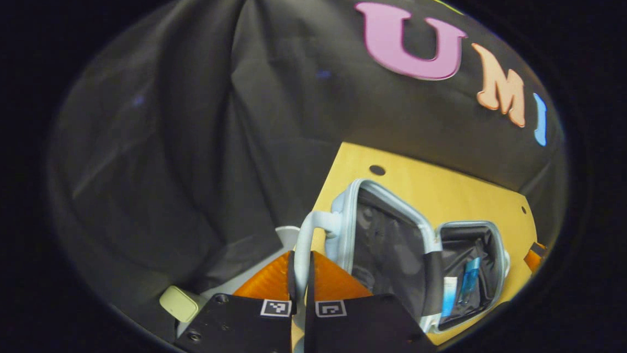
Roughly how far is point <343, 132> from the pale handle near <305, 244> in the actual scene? 529 mm
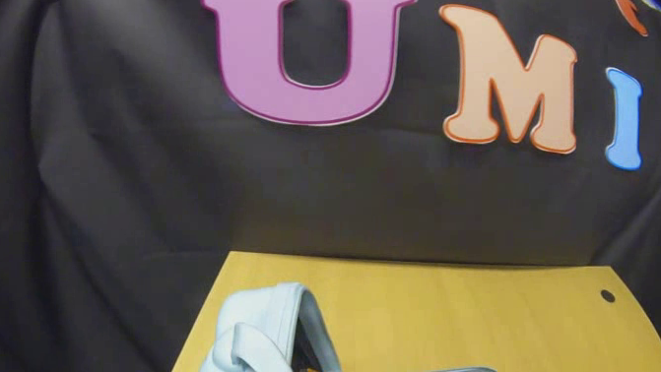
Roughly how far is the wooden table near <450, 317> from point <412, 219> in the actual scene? 226 mm
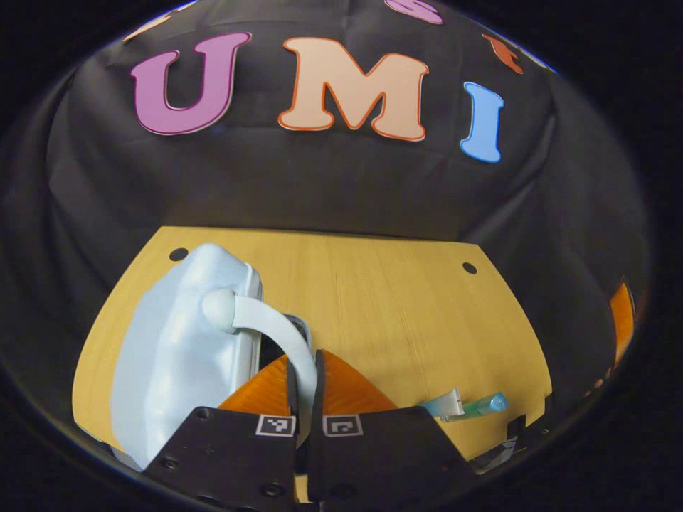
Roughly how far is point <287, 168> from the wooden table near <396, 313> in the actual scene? 442 mm
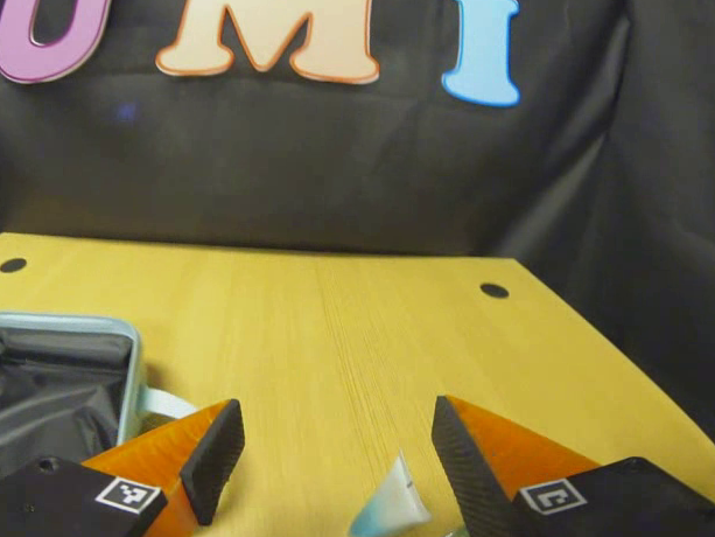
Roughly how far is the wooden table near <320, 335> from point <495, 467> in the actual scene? 370 mm
